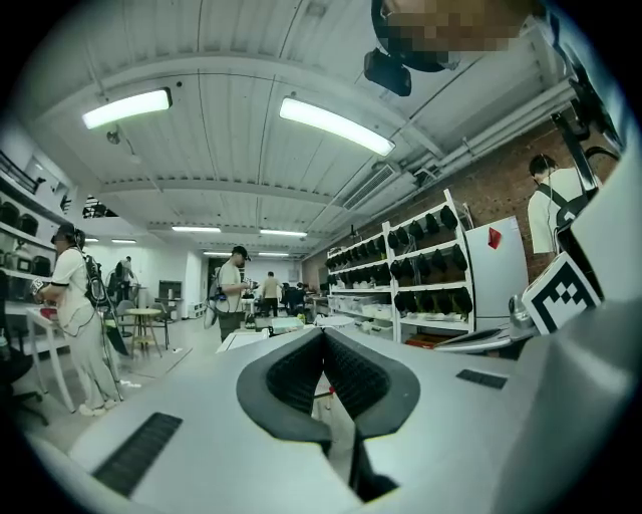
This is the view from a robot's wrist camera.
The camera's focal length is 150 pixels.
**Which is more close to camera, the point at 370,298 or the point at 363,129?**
the point at 363,129

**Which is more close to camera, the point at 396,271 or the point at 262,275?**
the point at 396,271

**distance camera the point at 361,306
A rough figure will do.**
2.6 meters

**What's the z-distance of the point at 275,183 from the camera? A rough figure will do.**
2.7 meters

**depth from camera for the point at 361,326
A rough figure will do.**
2.6 meters

